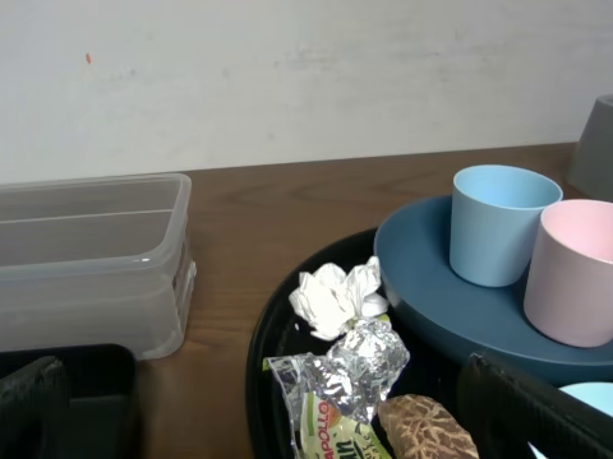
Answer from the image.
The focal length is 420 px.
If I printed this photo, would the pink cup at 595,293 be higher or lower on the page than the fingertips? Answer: Higher.
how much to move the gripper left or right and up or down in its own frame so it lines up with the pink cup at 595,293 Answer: Right: 20.2 cm, down: 7.3 cm.
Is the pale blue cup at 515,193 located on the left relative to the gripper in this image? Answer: Nope.
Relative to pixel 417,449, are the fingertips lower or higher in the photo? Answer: Higher.
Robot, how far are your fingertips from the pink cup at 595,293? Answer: 25.5 cm.
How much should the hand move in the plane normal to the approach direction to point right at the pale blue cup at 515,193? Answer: Right: 20.7 cm, down: 5.0 cm.
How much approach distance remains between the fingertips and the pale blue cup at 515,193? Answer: 24.9 cm.
